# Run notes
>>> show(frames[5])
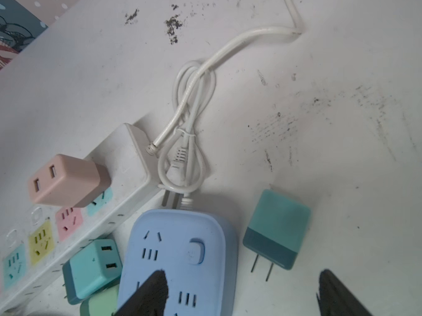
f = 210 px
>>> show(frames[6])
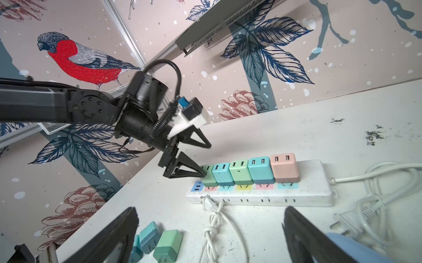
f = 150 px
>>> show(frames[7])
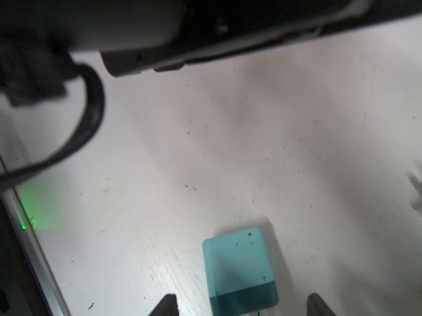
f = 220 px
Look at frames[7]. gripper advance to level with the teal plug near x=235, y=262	0.036 metres
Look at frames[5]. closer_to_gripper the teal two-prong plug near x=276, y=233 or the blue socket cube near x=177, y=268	The teal two-prong plug
